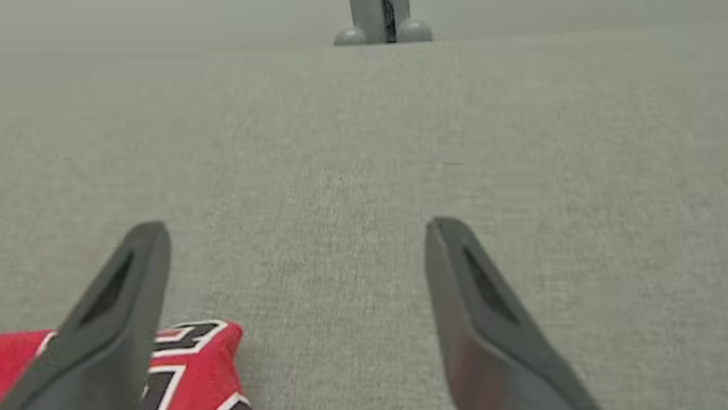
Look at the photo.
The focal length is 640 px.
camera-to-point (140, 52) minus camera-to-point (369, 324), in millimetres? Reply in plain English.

The extra depth of point (140, 52) over point (369, 324) is 515 millimeters.

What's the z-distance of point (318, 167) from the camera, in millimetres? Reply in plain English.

The image puts point (318, 167) at a depth of 320 millimeters.

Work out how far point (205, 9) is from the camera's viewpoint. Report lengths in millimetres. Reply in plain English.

Seen from the camera, point (205, 9) lies at a depth of 717 millimeters.

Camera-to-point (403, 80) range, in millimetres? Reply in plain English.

Point (403, 80) is at a depth of 386 millimeters.

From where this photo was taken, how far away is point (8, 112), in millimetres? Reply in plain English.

The estimated depth of point (8, 112) from the camera is 418 millimeters.

